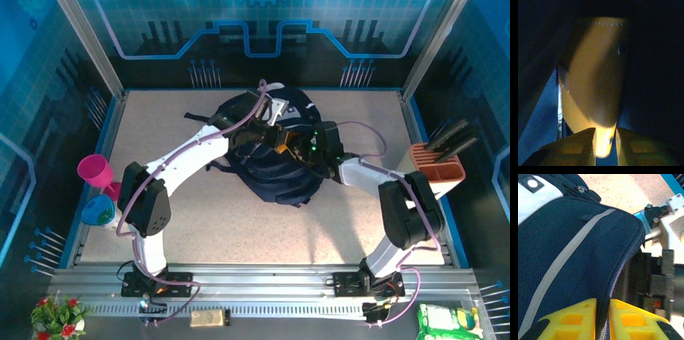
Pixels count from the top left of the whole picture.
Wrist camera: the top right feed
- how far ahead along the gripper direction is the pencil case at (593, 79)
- 2.9 cm
